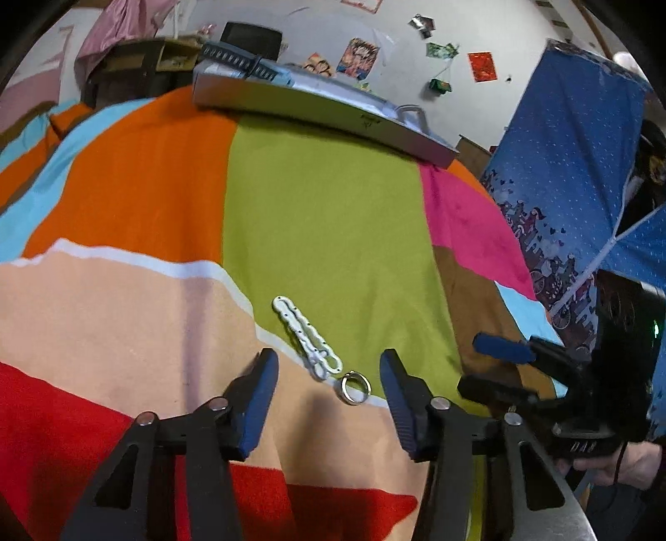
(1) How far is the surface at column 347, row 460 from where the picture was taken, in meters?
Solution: Its depth is about 0.10 meters.
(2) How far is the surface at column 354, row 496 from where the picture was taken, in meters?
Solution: Its depth is about 0.09 meters.
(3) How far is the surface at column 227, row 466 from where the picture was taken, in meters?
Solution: Its depth is about 0.05 meters.
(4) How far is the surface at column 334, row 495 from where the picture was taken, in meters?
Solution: Its depth is about 0.09 meters.
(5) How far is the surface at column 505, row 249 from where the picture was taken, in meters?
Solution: Its depth is about 0.36 meters.
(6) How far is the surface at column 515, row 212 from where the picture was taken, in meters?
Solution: Its depth is about 0.86 meters.
